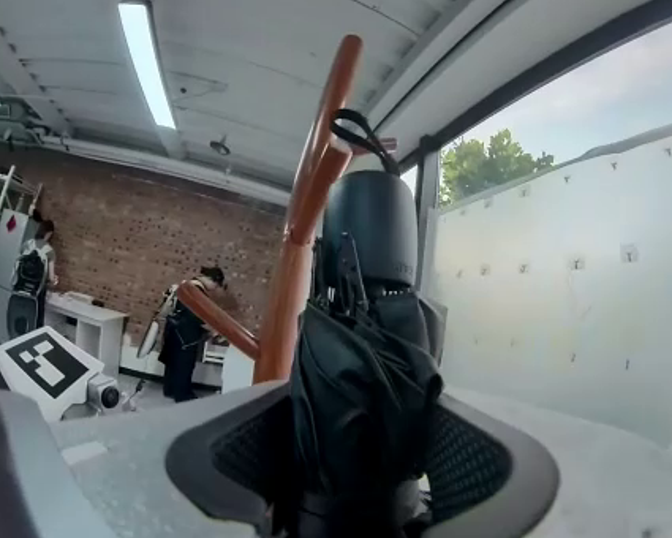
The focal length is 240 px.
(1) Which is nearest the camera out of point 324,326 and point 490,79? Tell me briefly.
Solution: point 324,326
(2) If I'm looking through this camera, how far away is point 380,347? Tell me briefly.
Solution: It's roughly 0.2 feet from the lens.
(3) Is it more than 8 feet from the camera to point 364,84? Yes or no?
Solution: no
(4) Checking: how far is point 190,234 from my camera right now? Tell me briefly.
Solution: It's 9.1 feet away.
